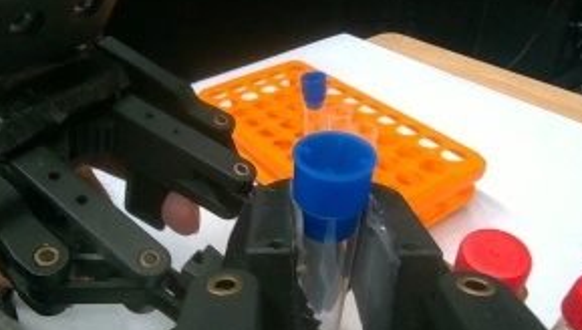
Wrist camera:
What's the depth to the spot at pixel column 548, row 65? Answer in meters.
1.523 meters
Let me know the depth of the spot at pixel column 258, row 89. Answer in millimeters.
429 millimeters
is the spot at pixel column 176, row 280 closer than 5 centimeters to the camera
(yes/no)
No
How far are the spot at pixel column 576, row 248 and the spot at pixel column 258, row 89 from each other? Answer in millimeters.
293 millimeters
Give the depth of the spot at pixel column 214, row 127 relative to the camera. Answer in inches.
6.3 inches
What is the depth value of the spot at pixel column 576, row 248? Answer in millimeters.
302 millimeters
